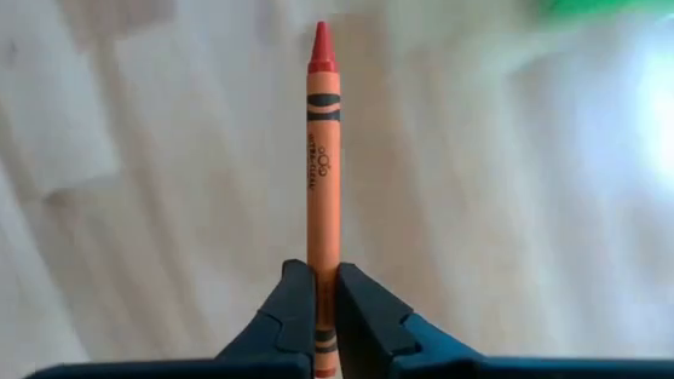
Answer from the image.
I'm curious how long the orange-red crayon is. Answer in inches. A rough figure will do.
about 3 inches

